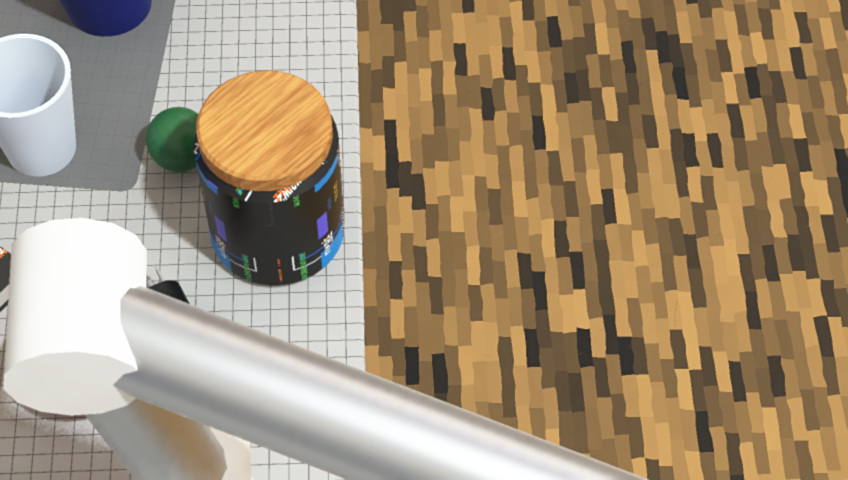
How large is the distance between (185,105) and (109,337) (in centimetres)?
45.8

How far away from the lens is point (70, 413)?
0.772 meters

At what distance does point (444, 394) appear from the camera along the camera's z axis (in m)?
1.978

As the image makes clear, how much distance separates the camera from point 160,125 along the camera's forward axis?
1113 mm

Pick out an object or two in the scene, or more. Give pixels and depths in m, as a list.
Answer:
- jar (270, 177): 0.996 m
- cup (28, 89): 1.136 m

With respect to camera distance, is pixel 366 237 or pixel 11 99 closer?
pixel 11 99

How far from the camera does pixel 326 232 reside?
1.069m

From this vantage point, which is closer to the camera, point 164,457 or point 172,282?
point 164,457

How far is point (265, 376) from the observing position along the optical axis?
738mm

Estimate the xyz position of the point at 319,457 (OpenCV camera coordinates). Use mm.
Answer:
(-45, 93, 742)

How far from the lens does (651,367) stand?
78.60 inches

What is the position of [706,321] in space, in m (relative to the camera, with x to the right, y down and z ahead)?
(0.331, 0.095, 2.028)

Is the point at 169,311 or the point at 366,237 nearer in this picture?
the point at 169,311

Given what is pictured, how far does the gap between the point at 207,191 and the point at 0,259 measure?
153mm

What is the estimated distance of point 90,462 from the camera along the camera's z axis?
40.68 inches

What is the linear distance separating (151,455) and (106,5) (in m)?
0.426

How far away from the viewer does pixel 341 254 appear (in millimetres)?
1110

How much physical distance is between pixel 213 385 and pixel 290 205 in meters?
0.291
